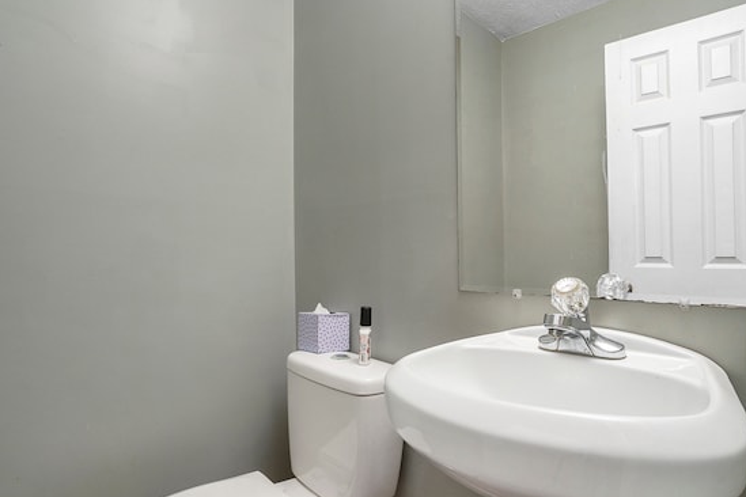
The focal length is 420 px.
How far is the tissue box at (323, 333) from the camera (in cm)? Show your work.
Endpoints: (296, 333), (350, 333)
Physical span ≈ 16.1 cm
Span in pixels = 350 - 296 = 54 px
Depth = focal length · physical span / span in pixels = 420 · 16.1 / 54 = 125.2 cm
